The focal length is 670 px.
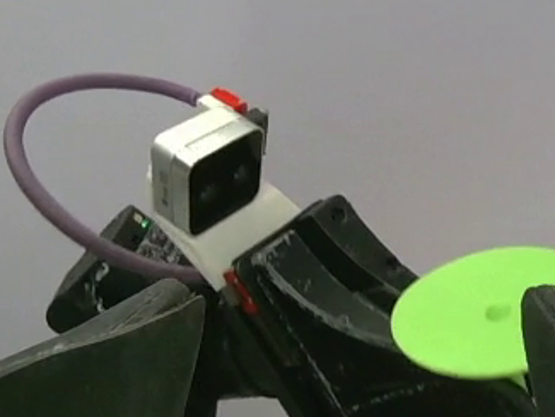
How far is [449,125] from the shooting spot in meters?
0.732

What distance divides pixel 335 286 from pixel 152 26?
0.431 meters

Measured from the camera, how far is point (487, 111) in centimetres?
73.8

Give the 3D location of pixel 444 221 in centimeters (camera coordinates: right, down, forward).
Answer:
(19.6, 1.5, 76.7)

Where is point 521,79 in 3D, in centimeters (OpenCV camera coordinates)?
(27.8, -14.8, 73.5)

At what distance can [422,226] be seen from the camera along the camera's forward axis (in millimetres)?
762

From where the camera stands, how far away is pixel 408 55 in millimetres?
695

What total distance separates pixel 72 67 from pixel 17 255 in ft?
0.605

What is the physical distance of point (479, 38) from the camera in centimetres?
70.8

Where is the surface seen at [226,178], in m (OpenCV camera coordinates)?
(-0.020, -0.012, 0.281)

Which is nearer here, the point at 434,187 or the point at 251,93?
the point at 251,93

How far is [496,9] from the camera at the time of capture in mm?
702

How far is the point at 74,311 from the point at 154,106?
0.346m

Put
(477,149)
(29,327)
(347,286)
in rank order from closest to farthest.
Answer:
(347,286) → (29,327) → (477,149)

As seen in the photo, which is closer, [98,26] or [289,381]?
[289,381]

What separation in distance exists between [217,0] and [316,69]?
116 millimetres

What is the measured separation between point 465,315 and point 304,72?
0.479 m

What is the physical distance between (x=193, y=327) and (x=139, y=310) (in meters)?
0.027

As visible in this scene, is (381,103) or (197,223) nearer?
(197,223)

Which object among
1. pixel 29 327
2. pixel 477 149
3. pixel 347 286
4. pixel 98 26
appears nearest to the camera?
pixel 347 286

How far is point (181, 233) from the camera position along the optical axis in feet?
0.939

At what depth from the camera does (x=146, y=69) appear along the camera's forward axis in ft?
2.102

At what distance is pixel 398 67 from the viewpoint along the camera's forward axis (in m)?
0.697
